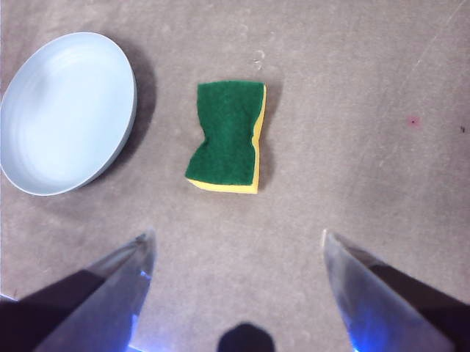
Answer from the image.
Operator question: is the sponge to the gripper's left in this view?
Answer:
Yep.
What is the fingertip distance to the plate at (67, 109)? Report lengths in m. Roughly is fine. Number only.
Answer:
0.36
How far must the end effector move forward until its tips are level with the sponge? Report lengths in m. Roughly is fine. Number only.
Answer:
0.18
